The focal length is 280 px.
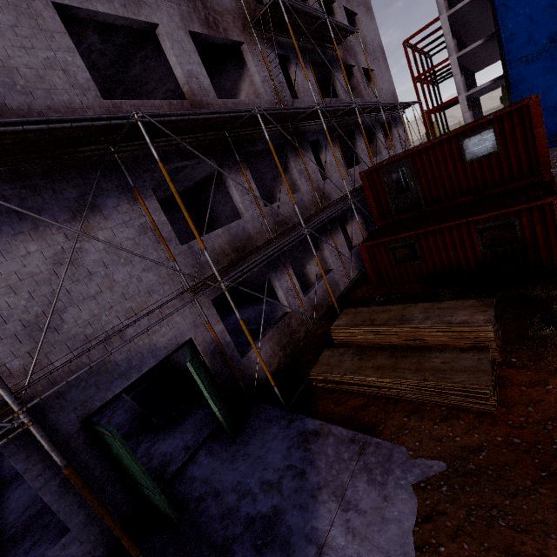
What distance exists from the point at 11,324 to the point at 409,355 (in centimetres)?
863

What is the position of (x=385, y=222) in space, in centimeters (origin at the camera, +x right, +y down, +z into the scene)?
(502, -264, 1312)

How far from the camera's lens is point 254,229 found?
10.1m

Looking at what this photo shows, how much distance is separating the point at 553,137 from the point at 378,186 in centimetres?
2853

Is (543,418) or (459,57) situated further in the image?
(459,57)

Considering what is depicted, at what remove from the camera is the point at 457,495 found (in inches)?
182

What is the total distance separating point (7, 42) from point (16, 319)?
225 inches

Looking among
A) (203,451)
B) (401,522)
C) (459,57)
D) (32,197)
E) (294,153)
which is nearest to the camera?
(401,522)

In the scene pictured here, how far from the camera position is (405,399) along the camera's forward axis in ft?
21.6

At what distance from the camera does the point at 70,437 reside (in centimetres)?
561

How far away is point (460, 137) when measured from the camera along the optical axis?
10133mm

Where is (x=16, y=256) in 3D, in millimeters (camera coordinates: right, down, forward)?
(-5077, -431, 5406)

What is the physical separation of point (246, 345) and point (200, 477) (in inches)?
228

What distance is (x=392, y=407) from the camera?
6605mm

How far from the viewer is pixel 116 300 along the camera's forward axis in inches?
258

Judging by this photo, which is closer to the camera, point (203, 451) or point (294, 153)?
point (203, 451)

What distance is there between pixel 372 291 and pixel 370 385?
5.55m

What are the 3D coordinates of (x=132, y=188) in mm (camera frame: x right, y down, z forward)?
(-3646, -2253, 6965)

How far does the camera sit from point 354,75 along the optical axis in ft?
65.1

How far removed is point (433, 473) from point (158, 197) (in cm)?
1512

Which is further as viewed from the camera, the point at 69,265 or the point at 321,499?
the point at 69,265

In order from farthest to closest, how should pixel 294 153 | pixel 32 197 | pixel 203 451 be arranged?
pixel 294 153 > pixel 203 451 > pixel 32 197

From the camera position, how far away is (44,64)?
20.3 ft
